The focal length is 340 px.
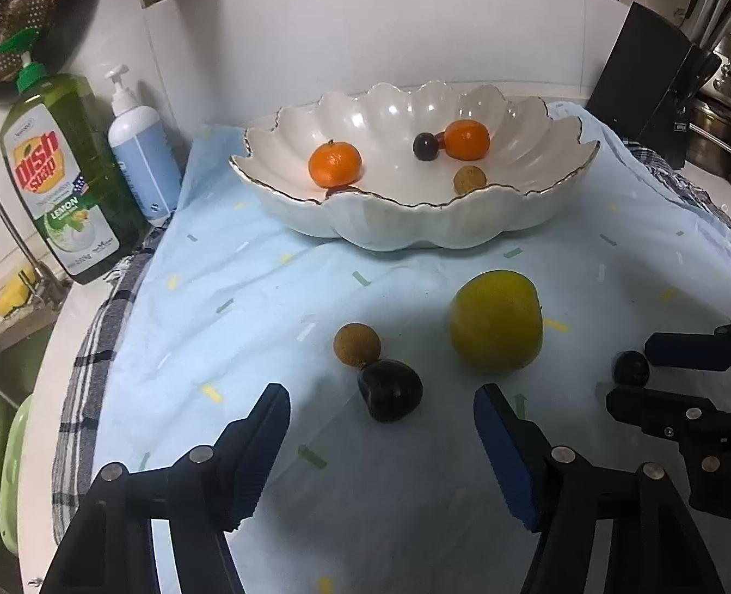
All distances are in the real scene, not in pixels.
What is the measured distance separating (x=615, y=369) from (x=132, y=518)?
0.20 metres

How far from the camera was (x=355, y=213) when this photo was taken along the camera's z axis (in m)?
0.16

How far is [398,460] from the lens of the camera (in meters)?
0.13

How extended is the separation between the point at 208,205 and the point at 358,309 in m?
0.23

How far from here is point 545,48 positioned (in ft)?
1.09

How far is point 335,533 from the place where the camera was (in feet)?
0.36

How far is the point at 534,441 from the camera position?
0.07 meters

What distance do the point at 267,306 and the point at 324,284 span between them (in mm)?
38

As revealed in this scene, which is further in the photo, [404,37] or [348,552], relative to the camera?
[404,37]

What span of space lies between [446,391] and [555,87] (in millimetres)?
505

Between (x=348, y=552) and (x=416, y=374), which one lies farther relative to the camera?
(x=416, y=374)

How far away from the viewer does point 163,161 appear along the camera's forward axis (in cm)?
27.8

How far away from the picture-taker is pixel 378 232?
172mm

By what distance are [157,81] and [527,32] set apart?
0.47 metres

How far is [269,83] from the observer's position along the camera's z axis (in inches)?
12.17

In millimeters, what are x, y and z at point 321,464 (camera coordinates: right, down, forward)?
(-20, 73, 133)

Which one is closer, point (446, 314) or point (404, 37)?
point (446, 314)

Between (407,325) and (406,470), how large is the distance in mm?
78

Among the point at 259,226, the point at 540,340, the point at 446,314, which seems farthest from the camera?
the point at 259,226

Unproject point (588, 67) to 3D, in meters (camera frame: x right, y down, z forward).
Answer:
(0.357, -0.381, 0.358)

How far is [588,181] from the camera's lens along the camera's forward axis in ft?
0.87

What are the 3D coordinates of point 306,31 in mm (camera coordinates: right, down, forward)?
(-69, -289, 276)

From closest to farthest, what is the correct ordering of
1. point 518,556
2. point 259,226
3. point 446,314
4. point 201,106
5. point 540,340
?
1. point 518,556
2. point 540,340
3. point 446,314
4. point 259,226
5. point 201,106
